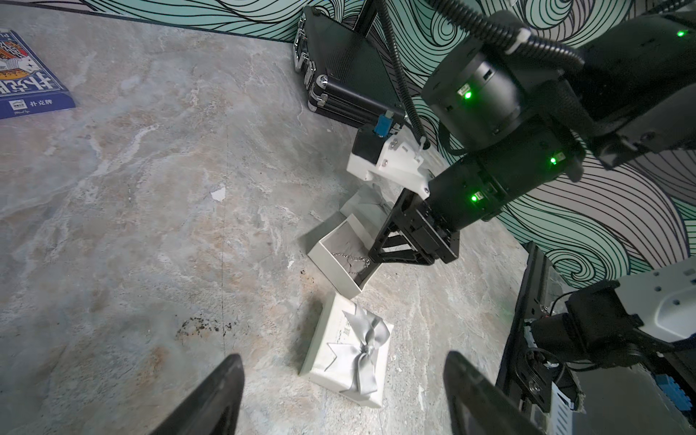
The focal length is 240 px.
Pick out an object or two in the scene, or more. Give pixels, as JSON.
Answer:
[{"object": "chain", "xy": [349, 257]}]

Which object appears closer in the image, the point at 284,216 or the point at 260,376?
the point at 260,376

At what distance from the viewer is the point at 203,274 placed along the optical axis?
235 mm

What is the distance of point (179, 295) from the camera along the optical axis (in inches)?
8.52

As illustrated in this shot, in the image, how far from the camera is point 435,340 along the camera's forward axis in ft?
1.063

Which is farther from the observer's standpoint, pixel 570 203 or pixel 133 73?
pixel 570 203

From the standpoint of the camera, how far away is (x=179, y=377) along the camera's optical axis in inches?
7.46

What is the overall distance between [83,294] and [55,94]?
0.636ft

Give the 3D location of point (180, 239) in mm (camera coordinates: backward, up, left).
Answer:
(-241, -16, 161)

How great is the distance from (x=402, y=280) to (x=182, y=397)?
269mm

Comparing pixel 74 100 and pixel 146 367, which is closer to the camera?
pixel 146 367

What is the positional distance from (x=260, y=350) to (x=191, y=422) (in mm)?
176

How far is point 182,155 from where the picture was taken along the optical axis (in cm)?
28.7

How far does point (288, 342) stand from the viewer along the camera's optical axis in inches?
9.42

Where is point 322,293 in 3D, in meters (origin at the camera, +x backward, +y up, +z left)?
(-0.282, -0.077, 0.025)

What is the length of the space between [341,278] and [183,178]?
0.208 m

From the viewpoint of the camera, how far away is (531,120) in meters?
0.181

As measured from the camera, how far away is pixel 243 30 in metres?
0.516
